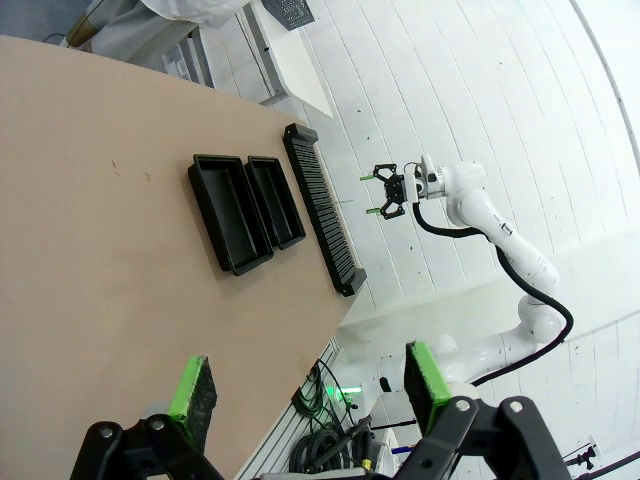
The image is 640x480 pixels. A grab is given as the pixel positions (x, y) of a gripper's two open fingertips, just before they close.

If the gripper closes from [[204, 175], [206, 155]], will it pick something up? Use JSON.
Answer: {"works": false, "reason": "off_balance"}

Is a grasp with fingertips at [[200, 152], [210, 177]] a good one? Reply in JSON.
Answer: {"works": true}

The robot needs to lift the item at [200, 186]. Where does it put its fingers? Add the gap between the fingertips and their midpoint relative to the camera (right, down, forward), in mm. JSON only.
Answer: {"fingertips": [[238, 250], [252, 282]], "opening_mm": 57, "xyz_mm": [-118, 35, 574]}

